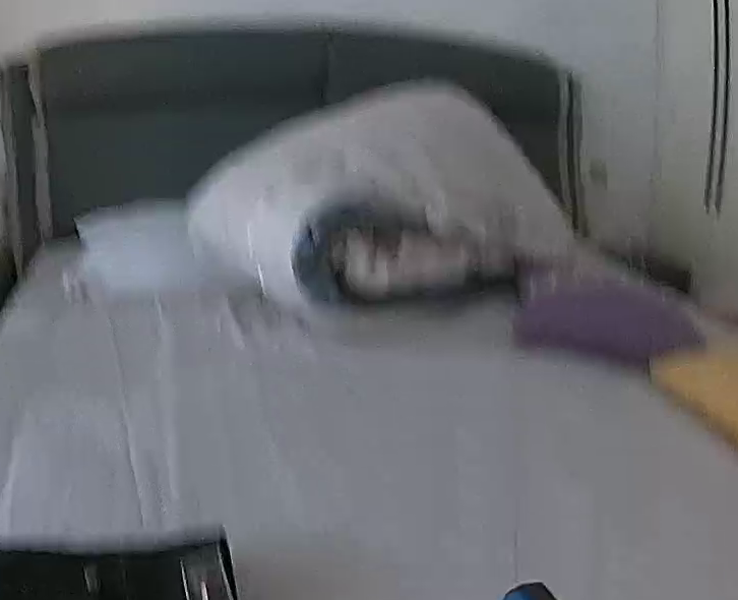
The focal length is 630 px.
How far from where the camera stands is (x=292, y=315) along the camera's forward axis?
4.291ft

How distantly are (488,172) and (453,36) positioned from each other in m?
0.980

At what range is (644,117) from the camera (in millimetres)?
2517

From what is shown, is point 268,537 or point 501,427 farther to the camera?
point 501,427

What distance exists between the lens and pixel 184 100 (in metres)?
1.961

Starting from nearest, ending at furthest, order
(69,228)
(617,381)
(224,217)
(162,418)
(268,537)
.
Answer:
(268,537) → (162,418) → (617,381) → (224,217) → (69,228)

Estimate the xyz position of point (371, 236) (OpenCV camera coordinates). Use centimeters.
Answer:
(0.7, -13.1, 129.4)

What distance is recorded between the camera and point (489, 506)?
0.709m

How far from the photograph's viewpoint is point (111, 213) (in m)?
1.929

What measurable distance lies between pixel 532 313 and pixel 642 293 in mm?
258

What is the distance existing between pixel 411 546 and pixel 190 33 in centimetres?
184.6

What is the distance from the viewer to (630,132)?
251.5 cm

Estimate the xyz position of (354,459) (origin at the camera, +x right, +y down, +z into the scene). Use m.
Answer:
(-0.017, 0.205, 0.794)

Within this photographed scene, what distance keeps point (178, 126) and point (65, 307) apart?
88.7 cm

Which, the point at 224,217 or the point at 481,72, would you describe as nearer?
the point at 224,217

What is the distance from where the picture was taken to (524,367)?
1130mm

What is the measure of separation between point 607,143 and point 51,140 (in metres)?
2.161

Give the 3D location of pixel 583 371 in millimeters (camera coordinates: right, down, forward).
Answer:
(411, 121, 1133)

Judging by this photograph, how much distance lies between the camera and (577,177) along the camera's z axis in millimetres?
2469

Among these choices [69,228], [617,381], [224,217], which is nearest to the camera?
[617,381]

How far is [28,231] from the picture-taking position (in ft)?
6.168

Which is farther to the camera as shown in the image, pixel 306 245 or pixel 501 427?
pixel 306 245

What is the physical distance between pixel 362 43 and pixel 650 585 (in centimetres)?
195.2
